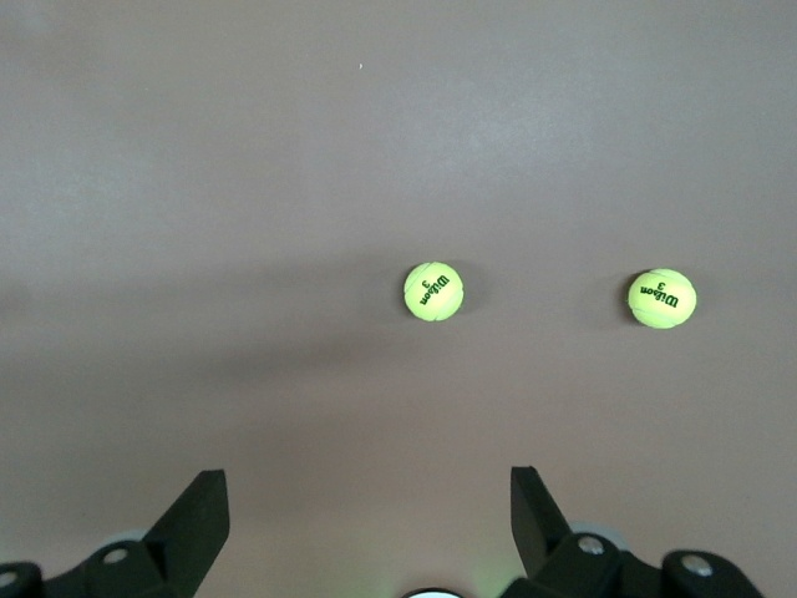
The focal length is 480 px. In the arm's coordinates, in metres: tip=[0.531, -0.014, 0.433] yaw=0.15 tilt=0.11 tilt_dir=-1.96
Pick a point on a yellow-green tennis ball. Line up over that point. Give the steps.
Yellow-green tennis ball: at (432, 285)
Spot straight below the gripper: (408, 279)
Gap right in the picture ~ 0.028 m
Gap up in the picture ~ -0.004 m
Picture right, in the arm's axes = (cos(yaw), sin(yaw)) = (cos(0.15), sin(0.15)) = (0.989, 0.149)
Picture up, in the arm's axes = (-sin(yaw), cos(yaw)) = (-0.149, 0.989)
Move = gap right * picture right + gap up * picture up = 0.028 * (0.989, 0.149) + (-0.004) * (-0.149, 0.989) = (0.028, 0.000) m
Goal = tip + move = (0.531, -0.014) + (0.028, 0.000) = (0.559, -0.014) m
Length of the move = sqrt(0.028**2 + 0.000**2) = 0.028 m
Already lined up (within 0.02 m)? 0.028 >= 0.02, so no
